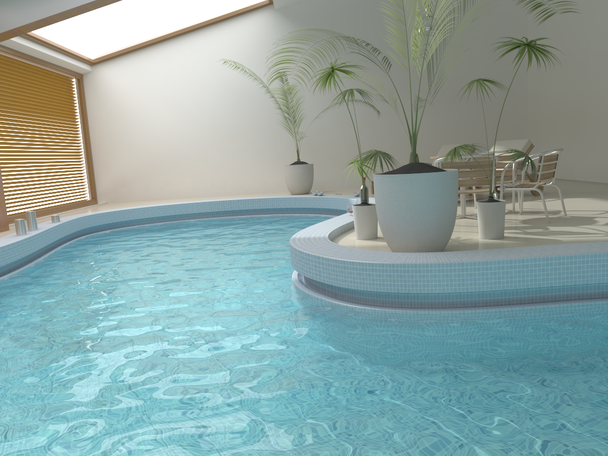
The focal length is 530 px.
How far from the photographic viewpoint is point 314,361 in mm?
2792

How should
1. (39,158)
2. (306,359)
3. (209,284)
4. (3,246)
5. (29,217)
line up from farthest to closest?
(39,158) → (29,217) → (3,246) → (209,284) → (306,359)

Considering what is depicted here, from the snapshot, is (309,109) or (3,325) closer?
(3,325)

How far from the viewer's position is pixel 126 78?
12145 millimetres

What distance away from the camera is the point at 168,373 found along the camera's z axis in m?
2.76

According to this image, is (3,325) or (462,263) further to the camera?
(3,325)

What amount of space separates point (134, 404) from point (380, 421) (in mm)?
1135

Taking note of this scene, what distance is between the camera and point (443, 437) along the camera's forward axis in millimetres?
1986

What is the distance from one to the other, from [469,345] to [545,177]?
3.27m

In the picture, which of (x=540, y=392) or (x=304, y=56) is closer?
(x=540, y=392)

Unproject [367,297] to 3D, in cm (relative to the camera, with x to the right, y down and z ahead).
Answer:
(46, 50, 377)

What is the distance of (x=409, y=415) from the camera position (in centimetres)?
216

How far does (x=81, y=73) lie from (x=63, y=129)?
147 cm

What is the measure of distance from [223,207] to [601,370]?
8269 mm

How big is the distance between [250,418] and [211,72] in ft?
36.0

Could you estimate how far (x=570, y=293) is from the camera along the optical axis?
3.57 m

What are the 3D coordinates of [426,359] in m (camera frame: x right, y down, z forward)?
(0.63, 0.68, 2.73)

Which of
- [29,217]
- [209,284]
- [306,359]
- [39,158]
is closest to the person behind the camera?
[306,359]

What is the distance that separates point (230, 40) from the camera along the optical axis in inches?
473

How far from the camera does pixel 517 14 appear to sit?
11.9 m

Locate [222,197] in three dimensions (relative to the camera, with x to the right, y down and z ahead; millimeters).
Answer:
(-1874, -702, 12085)

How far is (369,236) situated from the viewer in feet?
16.3

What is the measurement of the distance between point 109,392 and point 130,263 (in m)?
3.59
